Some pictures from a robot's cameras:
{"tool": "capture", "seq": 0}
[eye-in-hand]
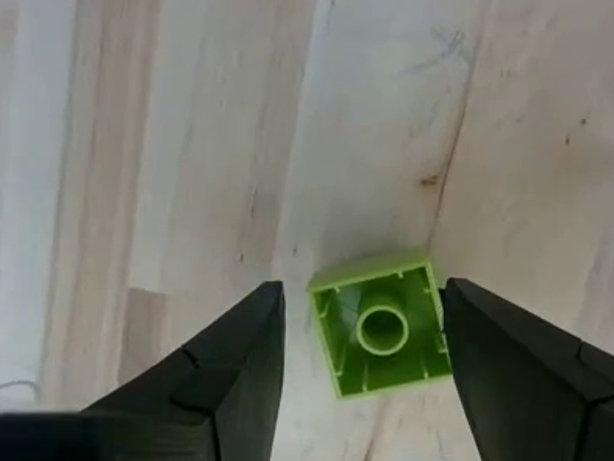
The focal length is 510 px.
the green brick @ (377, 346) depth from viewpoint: 13.0 centimeters.
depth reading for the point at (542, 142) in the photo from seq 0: 13.8 centimeters.
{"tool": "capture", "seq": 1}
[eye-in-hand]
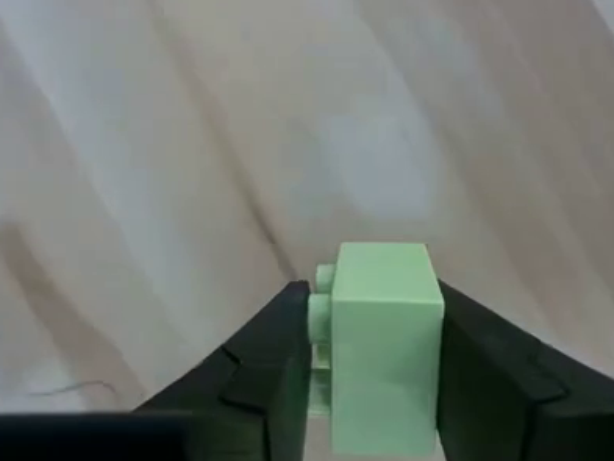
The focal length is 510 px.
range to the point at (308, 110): 13.6 centimeters.
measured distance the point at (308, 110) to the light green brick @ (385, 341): 7.1 centimeters.
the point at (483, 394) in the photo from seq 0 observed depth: 8.6 centimeters.
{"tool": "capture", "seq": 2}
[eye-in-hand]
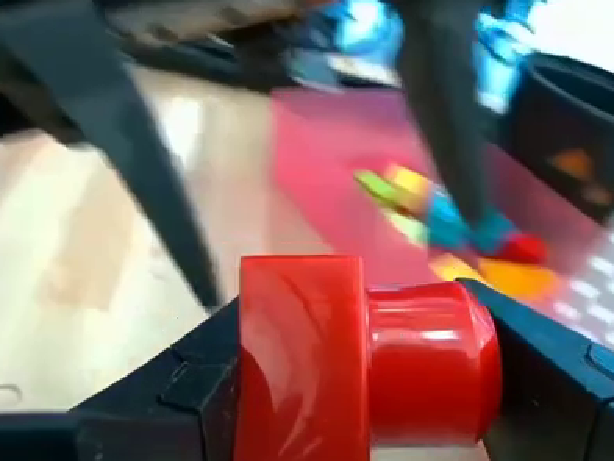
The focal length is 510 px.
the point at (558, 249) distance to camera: 41.7 centimeters.
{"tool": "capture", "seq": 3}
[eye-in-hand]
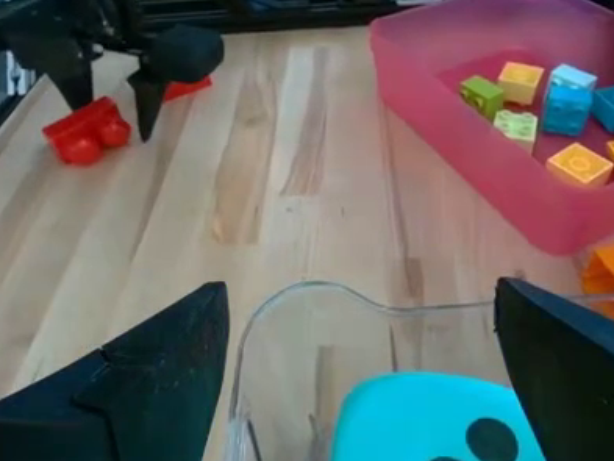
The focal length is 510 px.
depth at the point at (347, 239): 35.5 centimeters.
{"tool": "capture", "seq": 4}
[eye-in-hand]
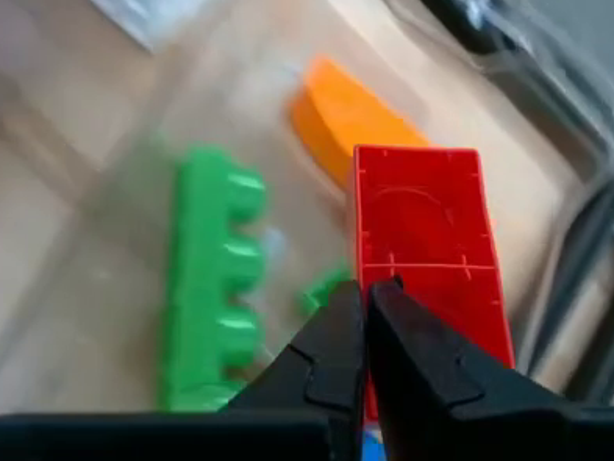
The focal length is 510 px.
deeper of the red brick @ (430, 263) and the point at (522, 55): The point at (522, 55).
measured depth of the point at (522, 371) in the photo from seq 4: 28.1 centimeters.
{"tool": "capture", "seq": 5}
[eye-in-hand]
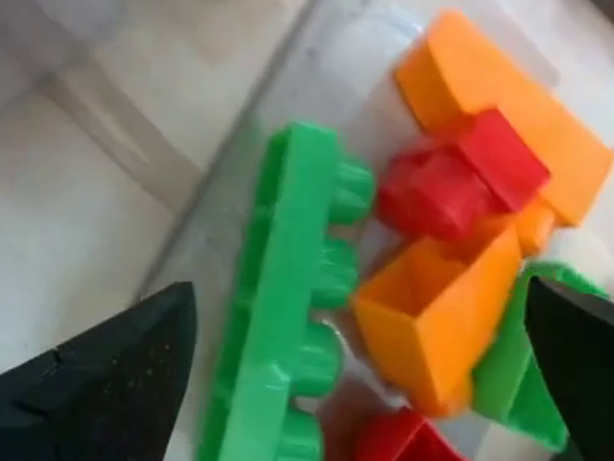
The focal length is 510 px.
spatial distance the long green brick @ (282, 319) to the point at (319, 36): 12.4 centimeters.
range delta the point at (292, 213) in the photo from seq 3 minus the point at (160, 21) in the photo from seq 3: -22.0 centimeters.
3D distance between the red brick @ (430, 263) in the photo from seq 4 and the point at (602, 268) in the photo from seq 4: 26.8 centimeters.
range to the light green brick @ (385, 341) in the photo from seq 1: 8.8 centimeters.
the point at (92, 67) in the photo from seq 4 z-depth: 25.2 centimeters.
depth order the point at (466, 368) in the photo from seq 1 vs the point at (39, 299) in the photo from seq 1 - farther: The point at (39, 299) in the photo from seq 1.
